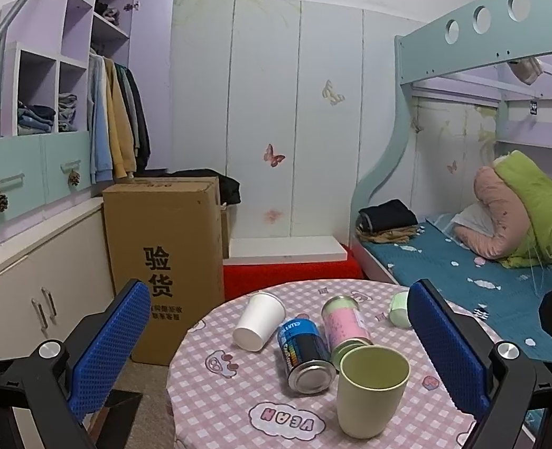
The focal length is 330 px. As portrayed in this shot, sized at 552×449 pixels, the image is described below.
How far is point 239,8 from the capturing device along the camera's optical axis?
5.199ft

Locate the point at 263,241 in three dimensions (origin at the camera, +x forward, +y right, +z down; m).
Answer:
(1.917, -0.071, 0.100)

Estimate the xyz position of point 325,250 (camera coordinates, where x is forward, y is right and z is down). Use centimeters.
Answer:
(176.1, 27.0, 14.6)

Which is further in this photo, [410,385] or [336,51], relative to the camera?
[336,51]

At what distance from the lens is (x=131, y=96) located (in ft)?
4.71

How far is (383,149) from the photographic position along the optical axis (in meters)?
1.90

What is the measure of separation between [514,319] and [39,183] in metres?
1.71

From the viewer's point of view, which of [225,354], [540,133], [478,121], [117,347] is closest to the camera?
[117,347]

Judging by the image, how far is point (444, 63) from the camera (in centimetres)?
124.9

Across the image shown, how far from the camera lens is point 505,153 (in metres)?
1.85

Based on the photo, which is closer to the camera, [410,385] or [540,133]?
[410,385]

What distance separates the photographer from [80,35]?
104.2cm

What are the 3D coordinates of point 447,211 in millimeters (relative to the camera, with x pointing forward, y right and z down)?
(2045, 1197, -65)

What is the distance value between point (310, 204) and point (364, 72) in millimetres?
877

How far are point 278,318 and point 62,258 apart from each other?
0.75m

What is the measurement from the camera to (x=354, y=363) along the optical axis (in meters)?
0.35

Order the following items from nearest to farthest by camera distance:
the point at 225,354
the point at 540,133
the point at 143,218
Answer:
the point at 225,354 → the point at 143,218 → the point at 540,133

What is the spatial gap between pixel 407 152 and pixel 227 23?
135.9cm

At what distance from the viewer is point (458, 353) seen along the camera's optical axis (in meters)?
0.08

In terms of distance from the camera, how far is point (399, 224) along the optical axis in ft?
5.73

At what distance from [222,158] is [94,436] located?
156.1 centimetres

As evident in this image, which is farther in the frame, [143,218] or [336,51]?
[336,51]

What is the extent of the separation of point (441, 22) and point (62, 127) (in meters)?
1.75
